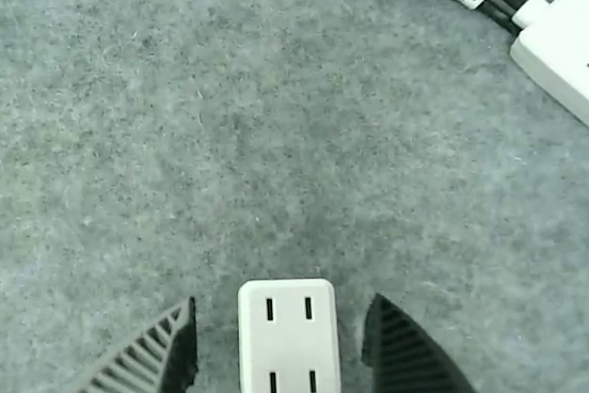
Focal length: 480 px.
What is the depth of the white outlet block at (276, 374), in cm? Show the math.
True span ≈ 3.0 cm
Opposite edges: (240, 376), (339, 372)
Span in pixels = √((339 − 240)² + (376 − 372)²) = 99 px
Distance = focal length × true span ÷ span in pixels = 480 × 3.0 ÷ 99 = 14.5 cm
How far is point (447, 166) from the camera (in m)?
0.19
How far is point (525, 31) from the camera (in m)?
0.19
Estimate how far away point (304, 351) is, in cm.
14.6
